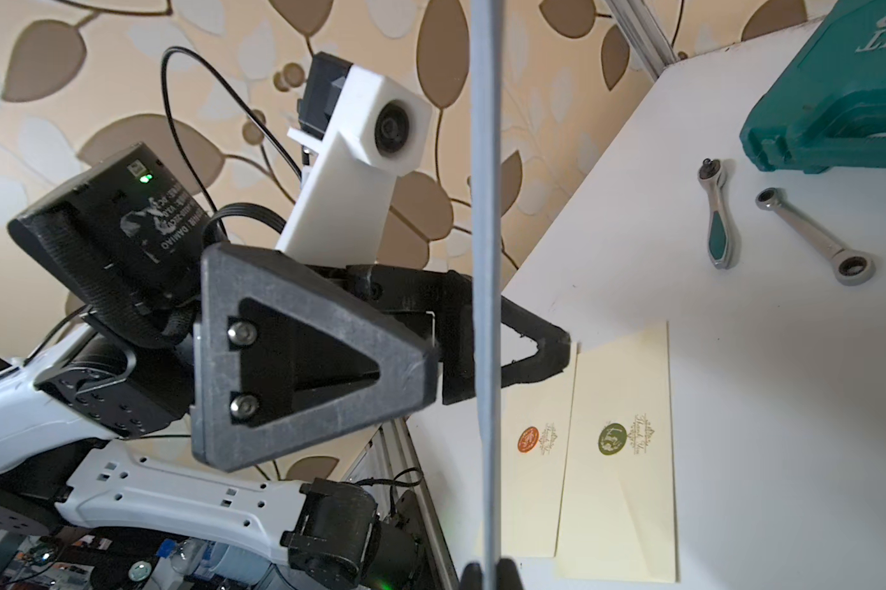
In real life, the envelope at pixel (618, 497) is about 8.5 in long.
